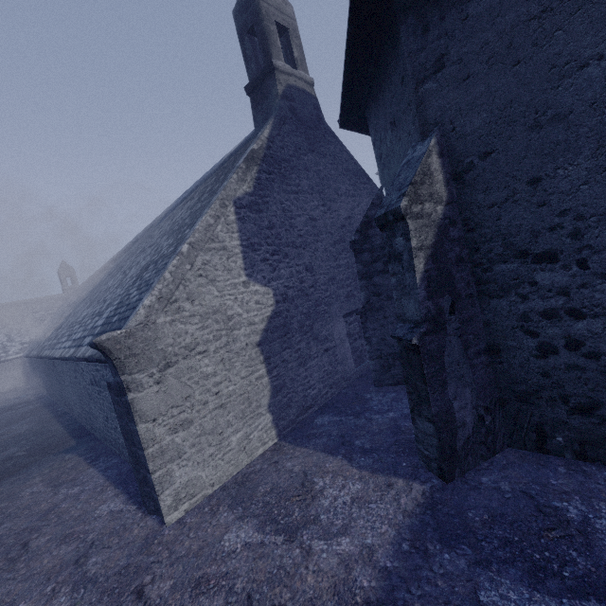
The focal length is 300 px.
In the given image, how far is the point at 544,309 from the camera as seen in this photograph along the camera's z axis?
4164mm

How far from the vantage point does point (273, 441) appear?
683 cm

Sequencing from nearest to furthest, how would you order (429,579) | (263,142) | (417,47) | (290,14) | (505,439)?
(429,579), (417,47), (505,439), (263,142), (290,14)

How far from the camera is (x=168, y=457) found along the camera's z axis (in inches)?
202

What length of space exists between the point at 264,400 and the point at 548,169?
6.28 metres

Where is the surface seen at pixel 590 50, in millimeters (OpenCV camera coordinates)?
(3203, -2812, 3377)

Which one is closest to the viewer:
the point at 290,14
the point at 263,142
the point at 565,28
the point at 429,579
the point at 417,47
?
the point at 429,579

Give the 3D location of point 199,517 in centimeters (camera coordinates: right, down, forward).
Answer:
(-173, 357, 505)

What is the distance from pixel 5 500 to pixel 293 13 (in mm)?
15875

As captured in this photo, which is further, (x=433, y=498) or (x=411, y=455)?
(x=411, y=455)

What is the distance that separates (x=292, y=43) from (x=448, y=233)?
30.1ft

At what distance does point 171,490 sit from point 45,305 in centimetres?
4230

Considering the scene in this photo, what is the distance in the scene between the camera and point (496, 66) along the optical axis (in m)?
3.95

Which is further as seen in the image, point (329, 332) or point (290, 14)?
point (290, 14)

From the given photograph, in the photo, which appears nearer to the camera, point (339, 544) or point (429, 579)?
point (429, 579)

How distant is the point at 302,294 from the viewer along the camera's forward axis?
27.0 ft

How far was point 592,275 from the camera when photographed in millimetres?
3770

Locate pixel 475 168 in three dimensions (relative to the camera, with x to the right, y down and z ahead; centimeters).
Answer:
(248, -193, 434)

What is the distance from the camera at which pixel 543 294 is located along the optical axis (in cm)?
413

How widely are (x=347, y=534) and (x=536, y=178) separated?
528 cm

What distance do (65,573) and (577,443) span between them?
7713 mm

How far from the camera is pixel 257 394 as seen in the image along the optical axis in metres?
6.66

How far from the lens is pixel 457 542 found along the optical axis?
3.55 m
